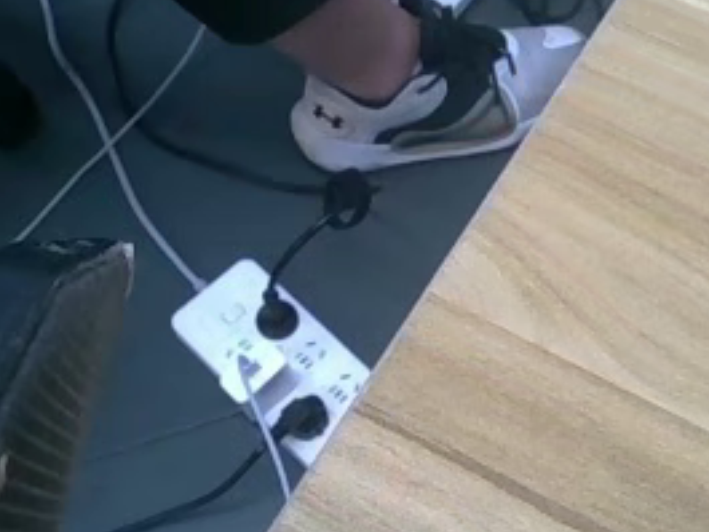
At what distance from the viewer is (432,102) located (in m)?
1.062

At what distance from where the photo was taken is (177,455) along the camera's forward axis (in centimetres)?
102.6

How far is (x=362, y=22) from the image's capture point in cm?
90.9

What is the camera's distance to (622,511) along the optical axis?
0.553ft

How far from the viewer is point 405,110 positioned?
106.3cm

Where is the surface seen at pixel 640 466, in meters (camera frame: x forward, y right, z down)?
(0.172, 0.047, 0.033)

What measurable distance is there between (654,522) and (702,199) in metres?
0.064

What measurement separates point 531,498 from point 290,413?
0.852 metres

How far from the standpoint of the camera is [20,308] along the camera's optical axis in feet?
0.253

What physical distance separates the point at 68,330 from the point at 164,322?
41.12 inches

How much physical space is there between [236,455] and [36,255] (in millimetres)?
947

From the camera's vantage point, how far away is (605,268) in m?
0.194

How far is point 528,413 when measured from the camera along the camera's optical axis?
0.598ft

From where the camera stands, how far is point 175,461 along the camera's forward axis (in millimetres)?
1025

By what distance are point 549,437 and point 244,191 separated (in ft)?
3.315

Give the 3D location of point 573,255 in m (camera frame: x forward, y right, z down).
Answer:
(0.197, 0.041, -0.002)

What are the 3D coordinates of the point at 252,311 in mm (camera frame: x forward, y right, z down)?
(1079, -102, 45)
